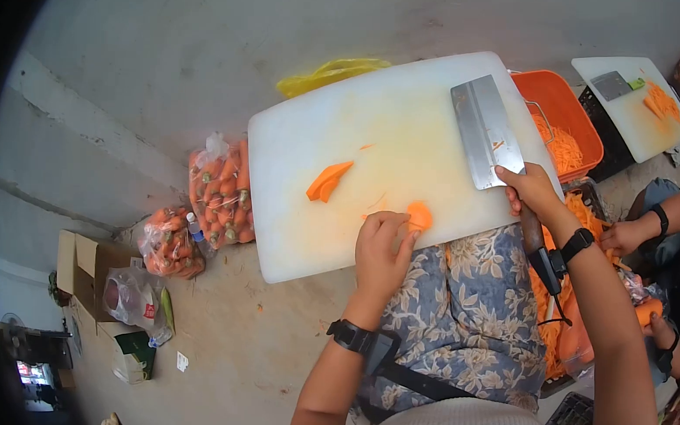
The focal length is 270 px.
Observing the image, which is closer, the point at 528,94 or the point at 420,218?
the point at 420,218

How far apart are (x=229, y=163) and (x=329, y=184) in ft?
1.584

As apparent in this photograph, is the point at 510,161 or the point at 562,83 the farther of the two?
the point at 562,83

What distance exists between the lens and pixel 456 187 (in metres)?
0.403

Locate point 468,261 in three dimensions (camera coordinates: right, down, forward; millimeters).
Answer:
(210, 80, 401)

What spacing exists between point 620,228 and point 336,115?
632 millimetres

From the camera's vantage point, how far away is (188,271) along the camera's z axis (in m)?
0.912

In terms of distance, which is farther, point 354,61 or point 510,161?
point 354,61

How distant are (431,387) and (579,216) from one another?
556 mm

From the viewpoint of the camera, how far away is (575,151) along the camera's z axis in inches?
19.96

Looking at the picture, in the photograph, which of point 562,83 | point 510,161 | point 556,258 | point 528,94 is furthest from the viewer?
point 528,94

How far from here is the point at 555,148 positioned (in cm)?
54.4

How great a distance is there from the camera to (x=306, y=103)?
0.511 meters

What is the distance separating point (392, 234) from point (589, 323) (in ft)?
0.954

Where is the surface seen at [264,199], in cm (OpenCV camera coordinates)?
(-14.4, -2.5, 49.6)

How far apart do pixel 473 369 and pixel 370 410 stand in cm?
18.7

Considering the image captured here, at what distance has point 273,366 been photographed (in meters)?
0.848

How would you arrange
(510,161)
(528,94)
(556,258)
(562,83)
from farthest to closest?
(528,94)
(562,83)
(510,161)
(556,258)

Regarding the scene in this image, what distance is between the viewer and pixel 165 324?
0.978 meters

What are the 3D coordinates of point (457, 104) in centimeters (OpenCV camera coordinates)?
(20.1, -19.5, 41.6)

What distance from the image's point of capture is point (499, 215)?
0.384m

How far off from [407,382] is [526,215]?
1.041ft

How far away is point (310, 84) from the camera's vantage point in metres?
0.691
